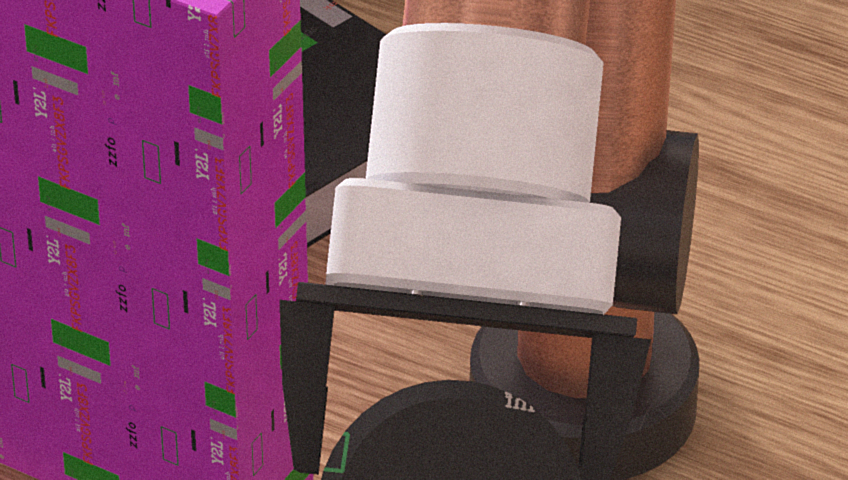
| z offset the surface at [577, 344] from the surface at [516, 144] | 0.42 m |
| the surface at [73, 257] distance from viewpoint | 1.47 m |
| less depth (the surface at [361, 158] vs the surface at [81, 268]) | the surface at [81, 268] |
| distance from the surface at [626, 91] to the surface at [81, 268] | 0.23 m |
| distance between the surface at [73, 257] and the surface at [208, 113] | 0.12 m |
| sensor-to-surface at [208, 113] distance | 1.37 m |
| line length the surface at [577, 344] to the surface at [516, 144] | 0.42 m |
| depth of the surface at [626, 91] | 1.47 m |
